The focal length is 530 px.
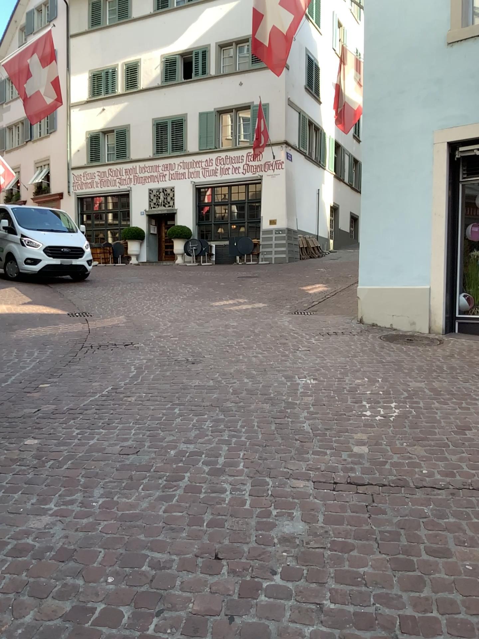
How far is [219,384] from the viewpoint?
15.2ft

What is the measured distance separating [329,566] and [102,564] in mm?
918

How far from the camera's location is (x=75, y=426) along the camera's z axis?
3.71m

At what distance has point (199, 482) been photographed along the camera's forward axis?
2.85m

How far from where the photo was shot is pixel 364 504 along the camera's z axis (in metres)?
2.56

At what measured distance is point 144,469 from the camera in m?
3.02

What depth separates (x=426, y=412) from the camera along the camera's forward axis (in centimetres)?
380

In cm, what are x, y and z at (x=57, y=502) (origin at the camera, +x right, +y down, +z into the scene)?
(-92, 93, 268)

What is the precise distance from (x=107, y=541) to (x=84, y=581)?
0.26 m

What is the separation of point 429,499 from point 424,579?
2.02 ft

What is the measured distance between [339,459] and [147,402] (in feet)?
5.75

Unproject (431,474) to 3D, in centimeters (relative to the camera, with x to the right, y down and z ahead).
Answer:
(102, 83, 283)

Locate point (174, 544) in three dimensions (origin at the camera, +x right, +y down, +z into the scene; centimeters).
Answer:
(-28, 97, 228)

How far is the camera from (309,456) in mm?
3113

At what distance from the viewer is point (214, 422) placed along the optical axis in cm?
375

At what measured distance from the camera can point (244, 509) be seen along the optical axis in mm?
2551
